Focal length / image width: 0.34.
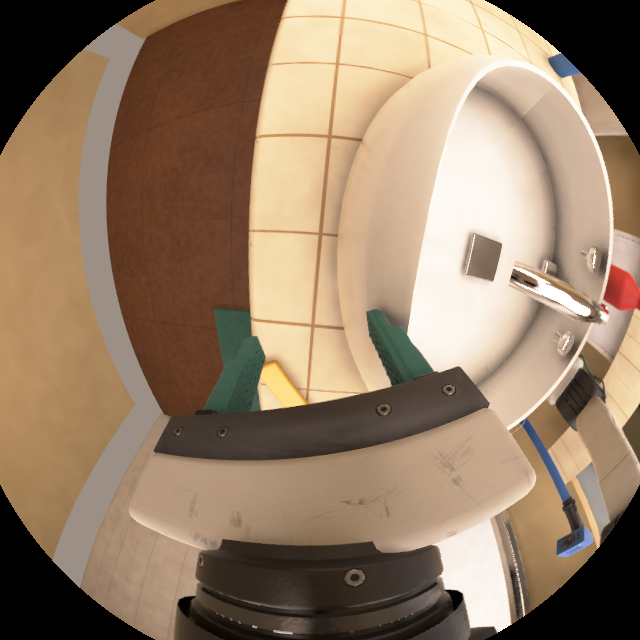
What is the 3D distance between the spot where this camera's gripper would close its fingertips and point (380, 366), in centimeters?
6.1

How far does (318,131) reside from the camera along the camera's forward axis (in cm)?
17.9

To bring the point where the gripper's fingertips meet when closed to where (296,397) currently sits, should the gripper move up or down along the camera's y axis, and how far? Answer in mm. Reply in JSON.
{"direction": "down", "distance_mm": 115}

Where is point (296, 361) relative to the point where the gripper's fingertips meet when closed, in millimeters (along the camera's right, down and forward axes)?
(-30, 51, 166)

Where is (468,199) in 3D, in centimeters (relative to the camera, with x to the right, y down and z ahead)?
(17.8, -14.5, 18.9)

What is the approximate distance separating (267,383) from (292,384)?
0.130 ft

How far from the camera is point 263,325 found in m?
0.29

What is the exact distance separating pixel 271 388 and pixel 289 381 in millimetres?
33

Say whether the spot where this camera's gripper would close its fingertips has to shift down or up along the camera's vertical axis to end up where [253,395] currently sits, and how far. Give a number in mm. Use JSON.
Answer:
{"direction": "down", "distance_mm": 33}

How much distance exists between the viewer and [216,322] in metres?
1.30

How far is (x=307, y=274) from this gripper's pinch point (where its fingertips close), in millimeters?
126

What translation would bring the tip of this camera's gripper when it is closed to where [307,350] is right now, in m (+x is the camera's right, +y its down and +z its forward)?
(-0.013, 0.033, 0.156)

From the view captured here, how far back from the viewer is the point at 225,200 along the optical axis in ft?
3.23

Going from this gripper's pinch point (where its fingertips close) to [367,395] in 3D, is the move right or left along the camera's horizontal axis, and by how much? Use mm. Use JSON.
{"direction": "right", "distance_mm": 19}

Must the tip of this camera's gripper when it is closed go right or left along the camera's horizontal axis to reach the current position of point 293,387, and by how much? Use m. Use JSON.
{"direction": "left", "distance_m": 0.037}

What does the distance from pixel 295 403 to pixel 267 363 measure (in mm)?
88

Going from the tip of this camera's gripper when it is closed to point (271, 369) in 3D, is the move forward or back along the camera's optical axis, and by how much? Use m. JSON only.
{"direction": "forward", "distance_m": 0.158}

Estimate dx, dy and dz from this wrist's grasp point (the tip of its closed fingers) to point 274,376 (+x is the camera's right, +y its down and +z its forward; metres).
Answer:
(-0.064, 0.074, 0.164)

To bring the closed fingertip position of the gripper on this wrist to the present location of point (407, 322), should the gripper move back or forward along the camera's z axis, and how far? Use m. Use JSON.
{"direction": "back", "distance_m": 0.028}

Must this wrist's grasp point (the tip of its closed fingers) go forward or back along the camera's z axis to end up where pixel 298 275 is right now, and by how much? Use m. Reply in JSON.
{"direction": "forward", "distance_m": 0.107}
